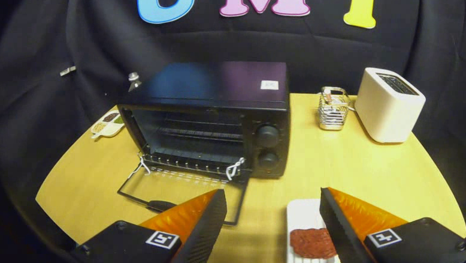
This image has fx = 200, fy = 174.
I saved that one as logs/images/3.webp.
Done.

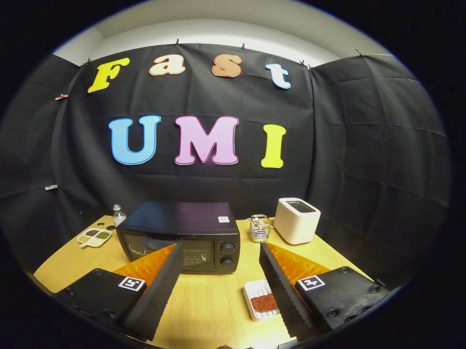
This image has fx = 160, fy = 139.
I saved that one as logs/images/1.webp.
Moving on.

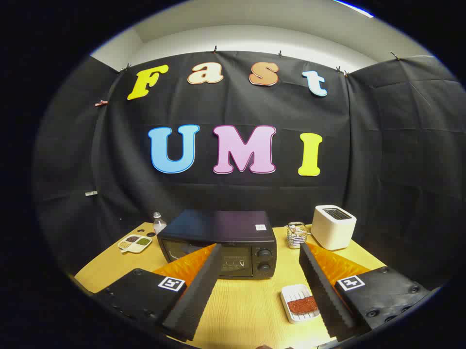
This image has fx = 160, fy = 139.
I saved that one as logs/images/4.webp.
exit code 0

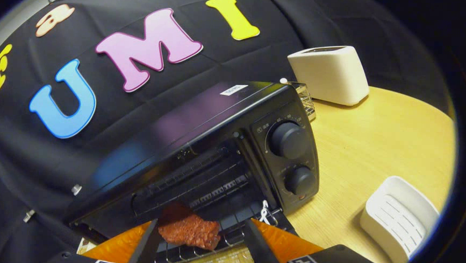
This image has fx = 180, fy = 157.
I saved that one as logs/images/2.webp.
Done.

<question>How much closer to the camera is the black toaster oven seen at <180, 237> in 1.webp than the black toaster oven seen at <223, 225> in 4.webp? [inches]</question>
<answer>4.7</answer>
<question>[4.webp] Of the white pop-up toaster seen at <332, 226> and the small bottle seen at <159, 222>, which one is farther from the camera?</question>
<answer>small bottle</answer>
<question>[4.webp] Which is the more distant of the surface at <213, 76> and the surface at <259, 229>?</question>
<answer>surface at <213, 76></answer>
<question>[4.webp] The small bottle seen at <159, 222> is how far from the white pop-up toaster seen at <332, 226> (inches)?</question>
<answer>26.0</answer>
